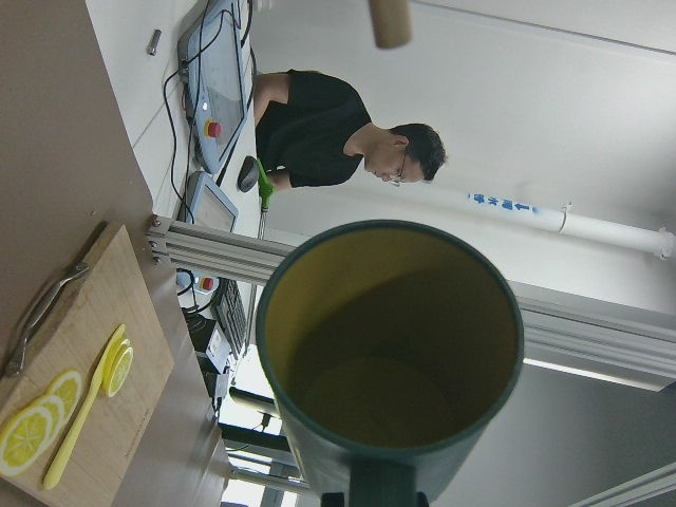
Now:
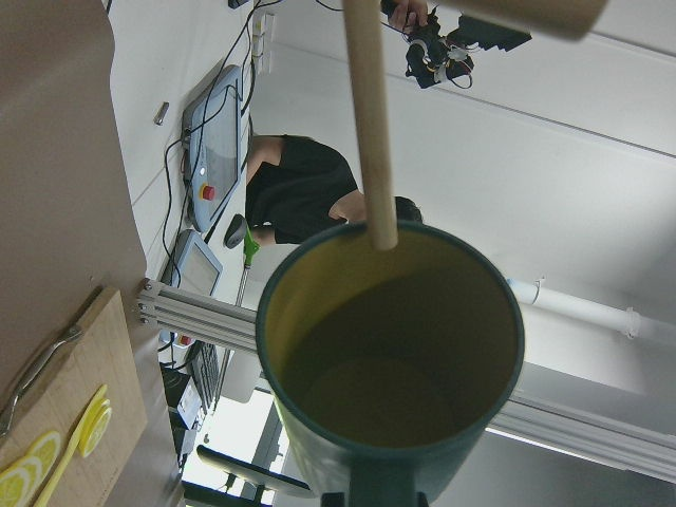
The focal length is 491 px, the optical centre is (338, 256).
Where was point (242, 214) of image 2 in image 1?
[253, 156]
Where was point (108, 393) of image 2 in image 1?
[127, 333]
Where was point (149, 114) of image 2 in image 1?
[140, 43]
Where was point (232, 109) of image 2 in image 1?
[230, 37]
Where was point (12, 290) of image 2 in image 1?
[3, 222]
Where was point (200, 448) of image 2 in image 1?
[232, 390]
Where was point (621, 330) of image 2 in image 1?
[653, 251]
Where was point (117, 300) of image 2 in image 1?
[124, 236]
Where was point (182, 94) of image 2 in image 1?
[174, 21]
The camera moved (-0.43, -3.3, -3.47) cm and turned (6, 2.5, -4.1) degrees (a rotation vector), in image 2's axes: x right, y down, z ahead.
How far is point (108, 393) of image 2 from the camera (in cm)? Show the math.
Same point in image 1: (127, 333)
Lens distortion: small
Corrected for the turn = (127, 333) rotated by (-6, -2.5, 4.1) degrees = (89, 372)
Parallax in y = 372 - 393 = -21 px
Pixels from centre = 372 - 256 = 116 px
Depth = (focal length * move down - pixels from centre * move ahead) / parallax = (491 * (-3.3) - 116 * (-3.47)) / (-21) = (-1620.3 - (-402.52)) / (-21) = -1217.78 / (-21) = 58.0 cm
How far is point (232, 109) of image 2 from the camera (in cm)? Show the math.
Same point in image 1: (230, 37)
Lens distortion: small
Corrected for the turn = (230, 37) rotated by (-6, -2.5, 4.1) degrees = (226, 87)
Parallax in y = 87 - 109 = -22 px
Pixels from centre = 87 - 256 = -169 px
Depth = (focal length * move down - pixels from centre * move ahead) / parallax = (491 * (-3.3) - (-169) * (-3.47)) / (-22) = (-1620.3 - 586.43) / (-22) = -2206.73 / (-22) = 100.3 cm
